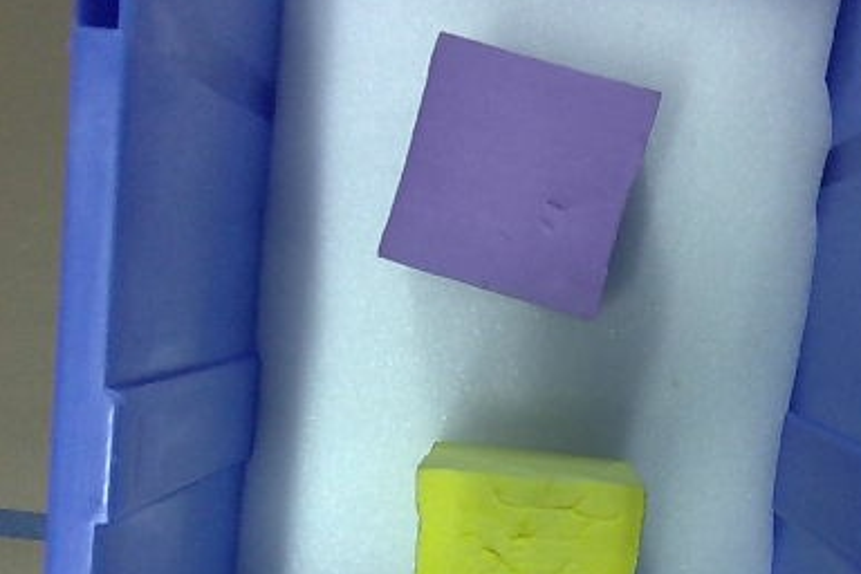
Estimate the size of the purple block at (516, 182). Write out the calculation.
Actual size ≈ 5.8 cm
Opposite edges: (487, 287), (550, 63)
Size in pixels = √((550 − 487)² + (287 − 63)²) = 233 px
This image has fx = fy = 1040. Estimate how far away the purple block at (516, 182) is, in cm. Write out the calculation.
Depth = focal length × actual size / size in pixels = 1040 × 5.8 / 233 = 25.9 cm
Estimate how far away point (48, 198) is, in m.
0.355
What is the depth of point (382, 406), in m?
0.329
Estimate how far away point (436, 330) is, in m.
0.327
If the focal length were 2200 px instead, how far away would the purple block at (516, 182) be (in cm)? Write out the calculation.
Depth = focal length × actual size / size in pixels = 2200 × 5.8 / 233 = 54.8 cm
